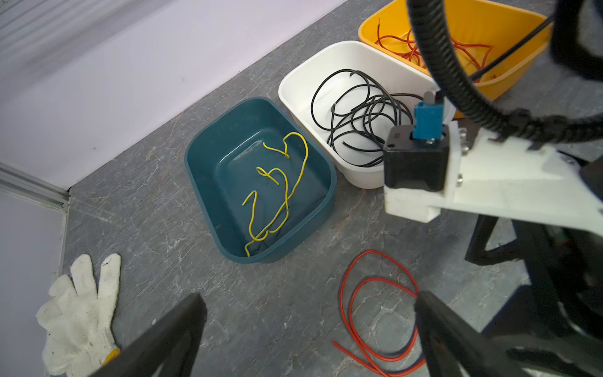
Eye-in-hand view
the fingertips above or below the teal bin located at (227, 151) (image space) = below
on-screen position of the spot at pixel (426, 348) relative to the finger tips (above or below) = below
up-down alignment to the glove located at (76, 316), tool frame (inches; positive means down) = 9
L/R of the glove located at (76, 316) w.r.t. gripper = left
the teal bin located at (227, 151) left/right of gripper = left
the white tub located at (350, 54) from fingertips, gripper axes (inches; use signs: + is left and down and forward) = -3, -4, 15
